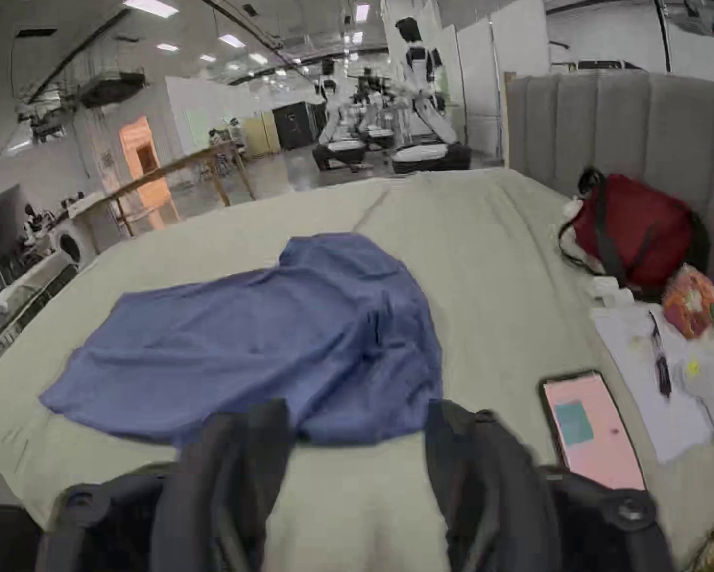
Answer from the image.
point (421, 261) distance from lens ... 44 centimeters
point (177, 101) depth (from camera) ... 499 centimeters
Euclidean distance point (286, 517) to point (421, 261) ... 39 centimeters
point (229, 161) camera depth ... 609 centimeters
